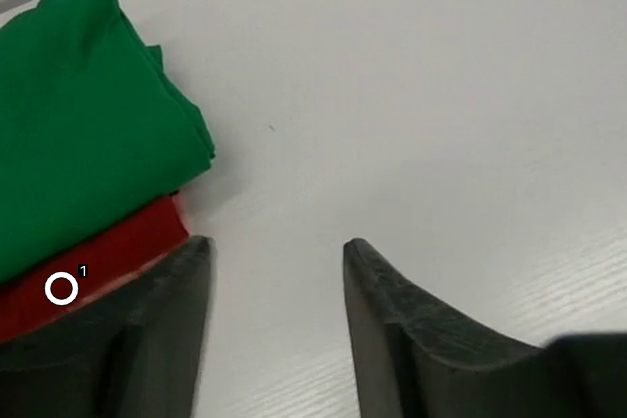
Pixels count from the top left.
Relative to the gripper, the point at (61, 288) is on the left.
